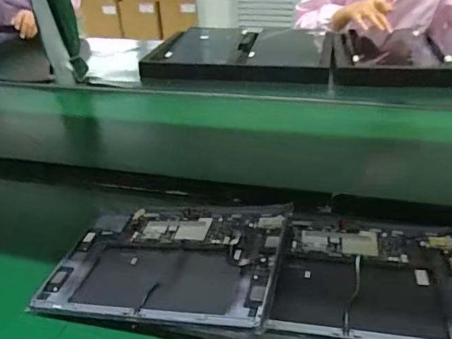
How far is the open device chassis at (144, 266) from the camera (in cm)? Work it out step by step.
Endpoints: (47, 278), (273, 290)
Actual size ≈ 25.0 cm
Size in pixels = √((273 - 47)² + (290 - 278)²) = 226 px
Focal length ≈ 450 px
Depth = focal length × actual size / size in pixels = 450 × 25.0 / 226 = 49.8 cm
